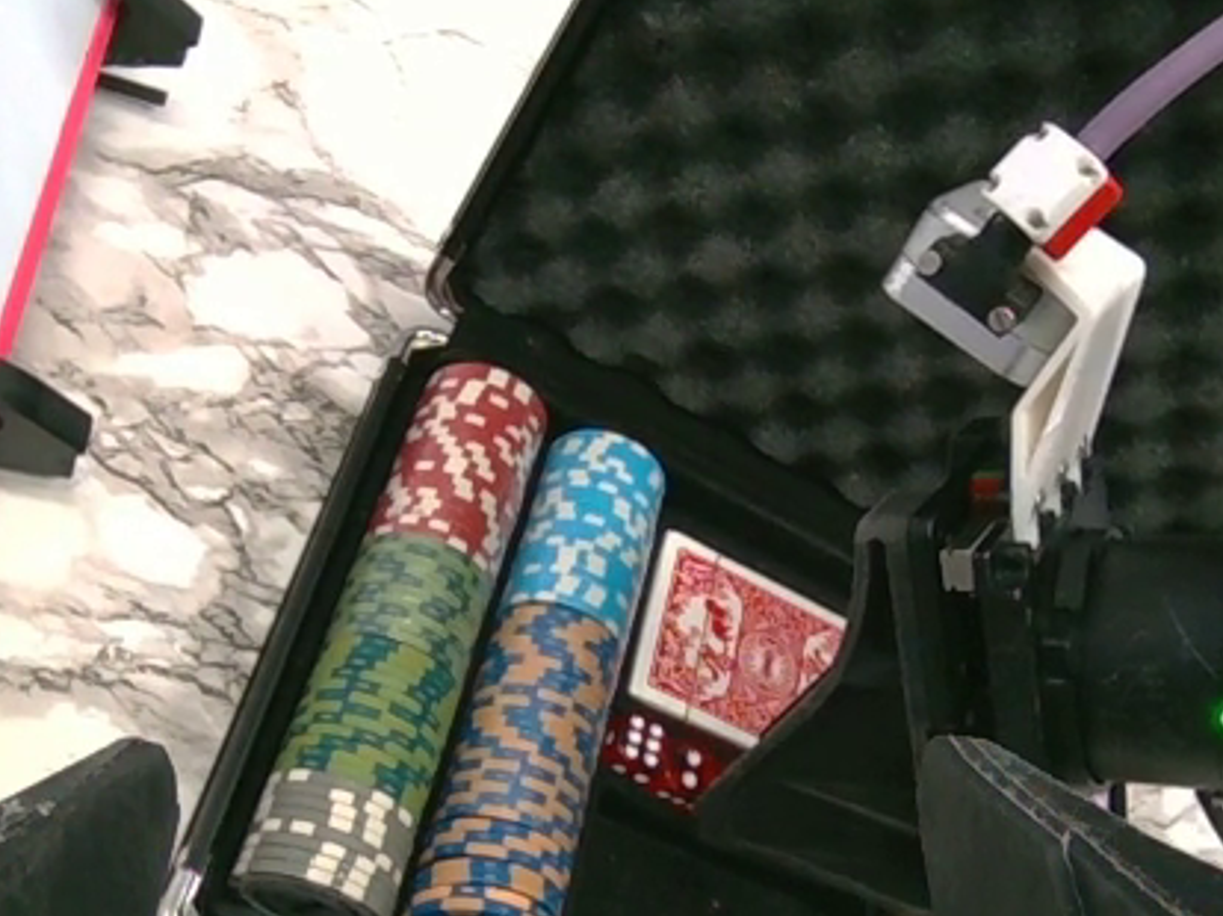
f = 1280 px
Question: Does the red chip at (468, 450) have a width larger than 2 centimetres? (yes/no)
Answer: yes

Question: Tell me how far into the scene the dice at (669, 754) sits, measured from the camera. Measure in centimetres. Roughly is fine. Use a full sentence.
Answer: From where the picture was taken, the dice at (669, 754) is about 38 centimetres away.

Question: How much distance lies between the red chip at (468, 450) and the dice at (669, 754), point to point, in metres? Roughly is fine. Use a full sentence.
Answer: The estimated distance from the dice at (669, 754) to the red chip at (468, 450) is 0.11 metres.

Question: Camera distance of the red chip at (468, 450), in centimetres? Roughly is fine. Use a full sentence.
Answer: Looking through the camera, the red chip at (468, 450) is about 37 centimetres away.

